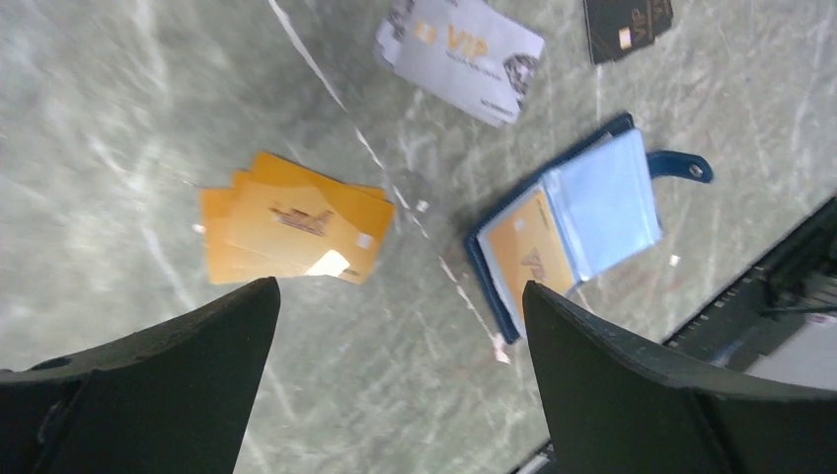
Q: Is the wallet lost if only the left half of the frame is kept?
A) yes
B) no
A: A) yes
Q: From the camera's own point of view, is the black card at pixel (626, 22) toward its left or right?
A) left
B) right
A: B) right
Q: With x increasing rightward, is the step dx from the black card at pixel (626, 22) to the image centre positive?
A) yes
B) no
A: B) no
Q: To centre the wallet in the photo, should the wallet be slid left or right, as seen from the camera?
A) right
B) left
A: B) left
